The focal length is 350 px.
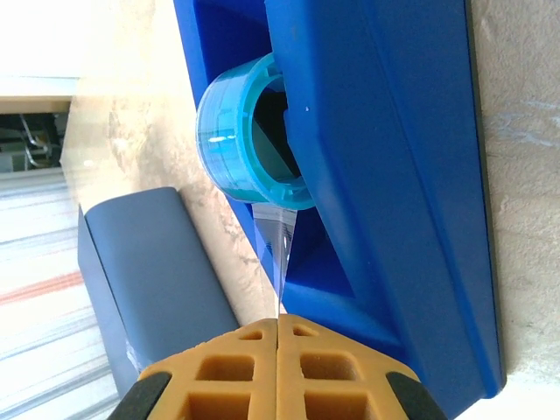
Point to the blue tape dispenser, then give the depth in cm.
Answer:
(394, 175), 8.0 cm

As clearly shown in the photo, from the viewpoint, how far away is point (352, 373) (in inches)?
2.73

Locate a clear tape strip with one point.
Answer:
[280, 245]

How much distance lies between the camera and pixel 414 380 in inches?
2.41

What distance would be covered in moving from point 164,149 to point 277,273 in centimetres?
23.6

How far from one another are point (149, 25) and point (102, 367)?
2.610ft

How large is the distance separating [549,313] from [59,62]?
0.646 m

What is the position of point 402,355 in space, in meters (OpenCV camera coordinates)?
(0.032, 0.038, 0.089)

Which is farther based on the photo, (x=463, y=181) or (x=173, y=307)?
(x=173, y=307)

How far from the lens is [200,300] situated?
0.249 meters

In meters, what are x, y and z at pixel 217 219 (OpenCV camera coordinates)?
(-0.045, 0.008, 0.255)

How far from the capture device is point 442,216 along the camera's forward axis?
0.296 feet

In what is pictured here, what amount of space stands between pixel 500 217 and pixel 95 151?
53.5cm

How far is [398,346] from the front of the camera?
0.290ft

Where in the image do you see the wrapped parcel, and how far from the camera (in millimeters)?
[149,272], 244 millimeters

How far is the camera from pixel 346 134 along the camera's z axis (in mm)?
73

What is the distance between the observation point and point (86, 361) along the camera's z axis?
78.2 cm

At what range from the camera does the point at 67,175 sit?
763mm

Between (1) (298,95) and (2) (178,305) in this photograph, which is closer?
(1) (298,95)

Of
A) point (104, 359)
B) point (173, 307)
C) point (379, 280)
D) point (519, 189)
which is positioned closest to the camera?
point (379, 280)
